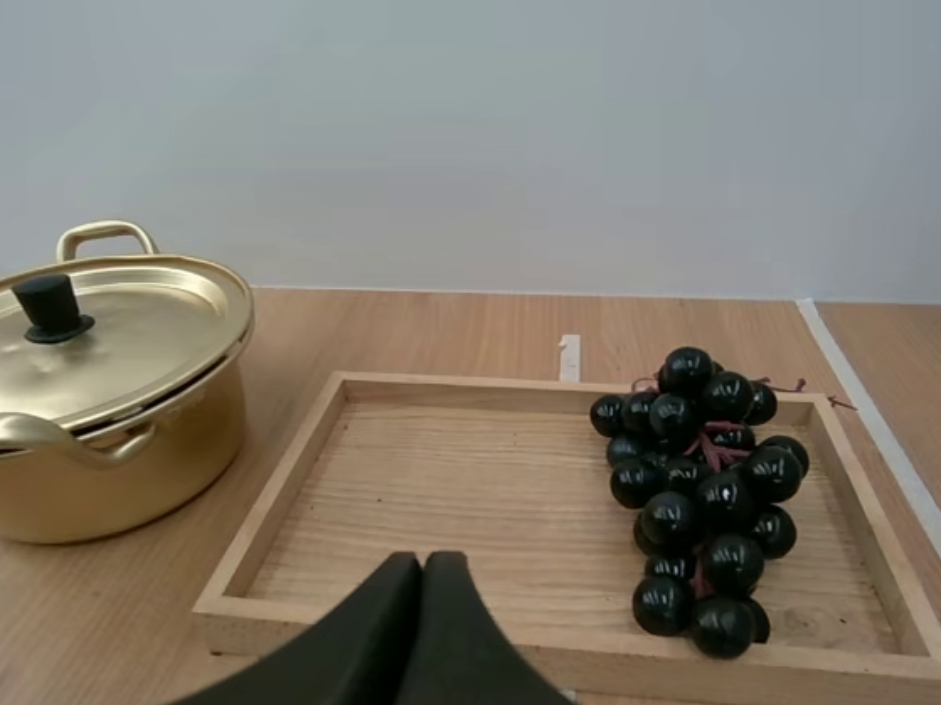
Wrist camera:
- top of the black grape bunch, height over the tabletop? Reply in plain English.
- It reaches 66 millimeters.
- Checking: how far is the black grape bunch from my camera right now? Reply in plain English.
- Around 276 millimeters.
